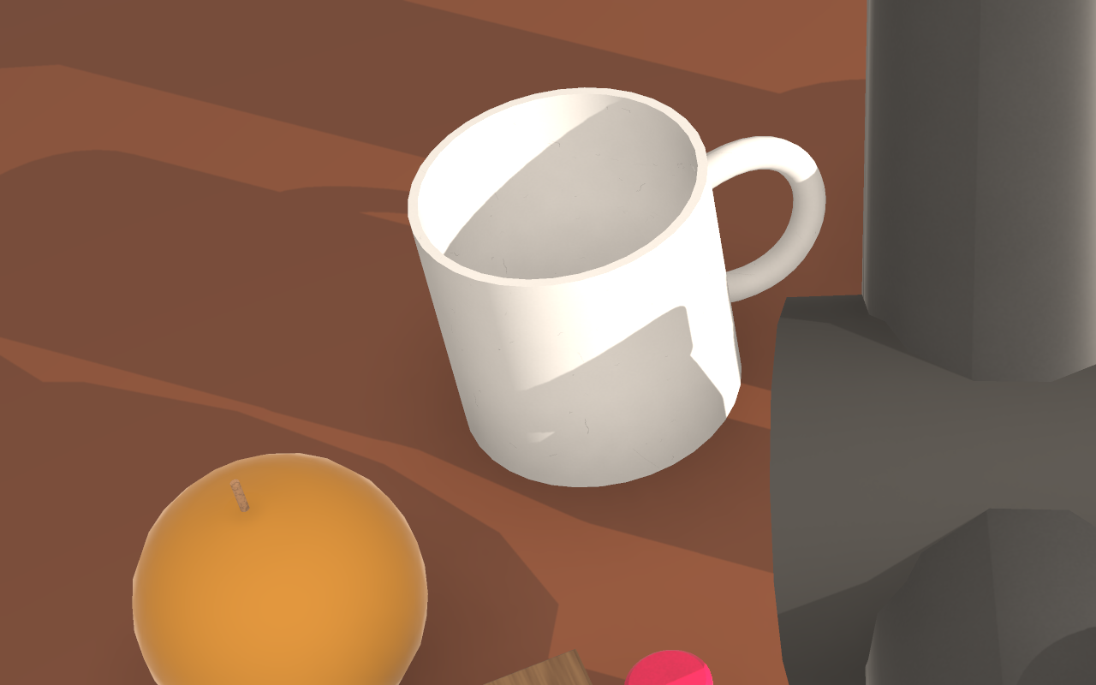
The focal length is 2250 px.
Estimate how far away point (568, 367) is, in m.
0.65
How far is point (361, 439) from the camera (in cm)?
71.3
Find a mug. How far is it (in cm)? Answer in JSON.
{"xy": [617, 328], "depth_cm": 63.8}
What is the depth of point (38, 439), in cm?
74.0
